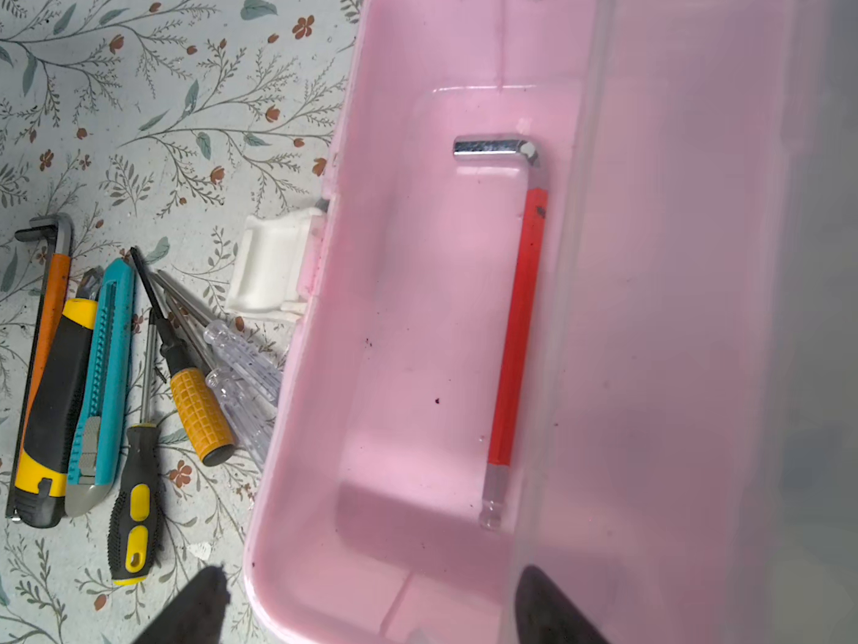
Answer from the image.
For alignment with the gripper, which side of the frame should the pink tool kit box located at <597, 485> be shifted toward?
left
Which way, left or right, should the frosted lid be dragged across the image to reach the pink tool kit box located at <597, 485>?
left
